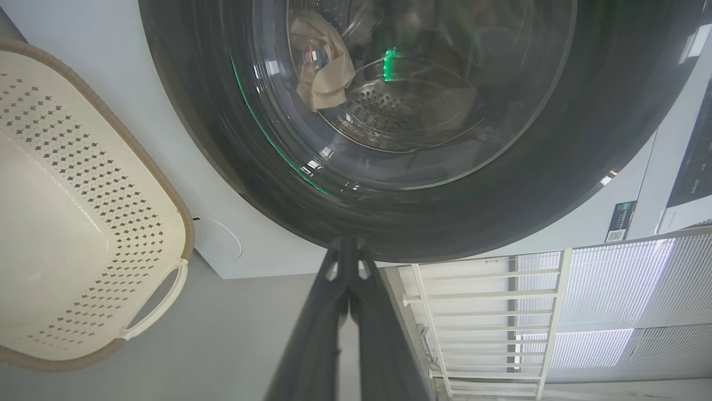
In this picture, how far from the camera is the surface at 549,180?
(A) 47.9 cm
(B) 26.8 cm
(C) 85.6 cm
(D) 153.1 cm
(B)
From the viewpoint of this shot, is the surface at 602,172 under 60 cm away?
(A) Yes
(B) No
(A)
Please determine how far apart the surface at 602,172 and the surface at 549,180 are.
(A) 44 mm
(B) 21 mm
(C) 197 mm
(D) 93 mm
(A)
